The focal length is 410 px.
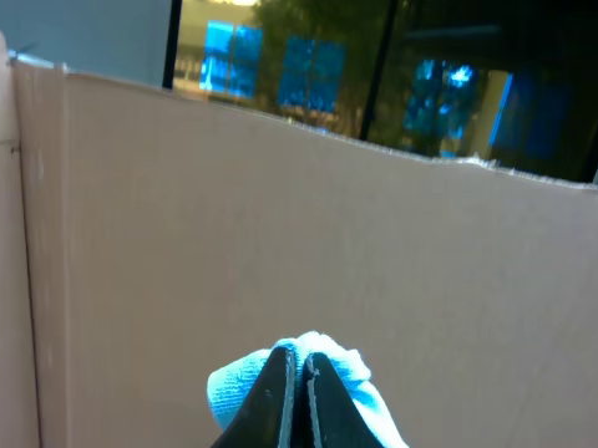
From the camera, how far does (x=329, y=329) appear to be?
1.779 feet

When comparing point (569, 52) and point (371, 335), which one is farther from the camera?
point (569, 52)

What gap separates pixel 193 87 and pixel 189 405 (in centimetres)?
225.2

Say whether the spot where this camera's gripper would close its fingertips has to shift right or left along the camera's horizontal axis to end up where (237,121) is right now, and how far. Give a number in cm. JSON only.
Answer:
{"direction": "left", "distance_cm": 7.0}

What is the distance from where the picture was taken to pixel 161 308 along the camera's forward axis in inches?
22.92

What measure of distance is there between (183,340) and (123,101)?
1.115 ft

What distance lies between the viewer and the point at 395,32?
226.6 centimetres

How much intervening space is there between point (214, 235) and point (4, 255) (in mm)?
330

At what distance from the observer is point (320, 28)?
2.311m

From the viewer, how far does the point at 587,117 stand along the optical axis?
2.188 m

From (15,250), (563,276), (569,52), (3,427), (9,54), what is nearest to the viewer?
(563,276)

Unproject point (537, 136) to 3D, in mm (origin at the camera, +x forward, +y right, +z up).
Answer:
(2284, 1366, 503)

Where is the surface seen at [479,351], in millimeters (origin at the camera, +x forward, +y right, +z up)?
(516, 232, -165)

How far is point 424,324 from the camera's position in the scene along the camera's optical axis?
0.516 metres

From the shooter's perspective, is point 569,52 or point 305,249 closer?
point 305,249

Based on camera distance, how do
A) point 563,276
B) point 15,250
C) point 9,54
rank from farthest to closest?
point 15,250, point 9,54, point 563,276

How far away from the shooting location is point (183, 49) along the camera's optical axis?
8.096 ft

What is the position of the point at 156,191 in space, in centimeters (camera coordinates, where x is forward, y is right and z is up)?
(51.1, -18.0, 4.1)

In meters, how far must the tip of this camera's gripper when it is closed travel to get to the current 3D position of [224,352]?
0.529

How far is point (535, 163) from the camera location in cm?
233.0

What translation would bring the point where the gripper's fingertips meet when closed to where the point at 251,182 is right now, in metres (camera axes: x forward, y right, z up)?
(0.388, -0.057, 0.083)

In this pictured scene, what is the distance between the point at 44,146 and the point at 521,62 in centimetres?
241.0

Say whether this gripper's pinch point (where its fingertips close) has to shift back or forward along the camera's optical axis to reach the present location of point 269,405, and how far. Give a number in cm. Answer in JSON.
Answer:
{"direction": "back", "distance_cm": 2.9}

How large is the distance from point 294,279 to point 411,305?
152 millimetres

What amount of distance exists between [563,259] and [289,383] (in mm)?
493

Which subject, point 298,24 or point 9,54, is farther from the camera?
point 298,24

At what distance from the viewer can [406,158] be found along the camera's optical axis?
0.437 meters
